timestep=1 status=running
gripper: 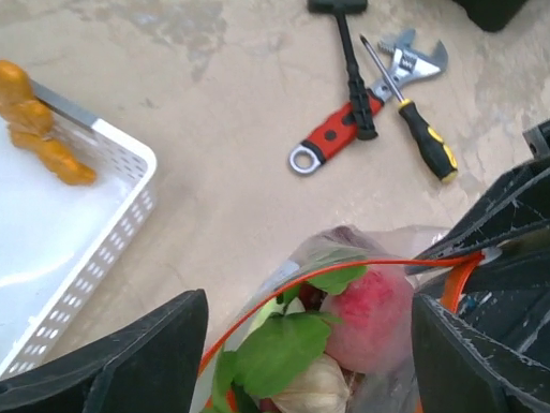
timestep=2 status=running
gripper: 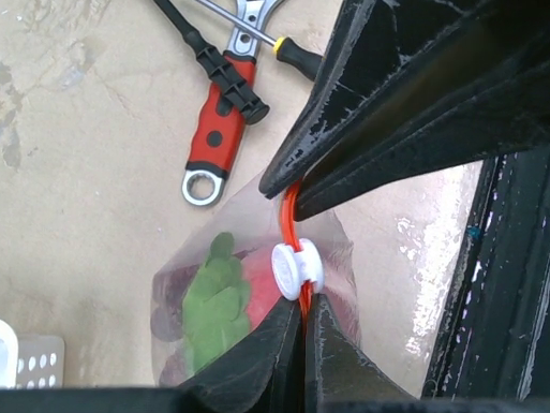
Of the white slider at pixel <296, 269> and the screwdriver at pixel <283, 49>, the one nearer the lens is the white slider.
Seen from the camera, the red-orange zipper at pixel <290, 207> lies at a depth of 5 inches.
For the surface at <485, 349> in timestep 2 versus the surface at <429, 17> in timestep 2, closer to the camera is the surface at <429, 17> in timestep 2.
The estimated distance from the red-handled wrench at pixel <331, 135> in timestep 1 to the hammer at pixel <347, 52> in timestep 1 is 4 inches.
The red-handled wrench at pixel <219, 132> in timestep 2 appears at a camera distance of 15 inches.
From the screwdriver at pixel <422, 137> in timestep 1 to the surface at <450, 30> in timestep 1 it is 7 inches.
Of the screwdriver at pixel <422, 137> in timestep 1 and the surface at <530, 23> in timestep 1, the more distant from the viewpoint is the surface at <530, 23> in timestep 1.
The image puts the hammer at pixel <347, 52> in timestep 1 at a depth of 21 inches.
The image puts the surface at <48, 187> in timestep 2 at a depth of 15 inches.
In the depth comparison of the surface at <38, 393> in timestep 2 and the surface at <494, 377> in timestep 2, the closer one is the surface at <38, 393> in timestep 2.
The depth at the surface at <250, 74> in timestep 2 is 16 inches.
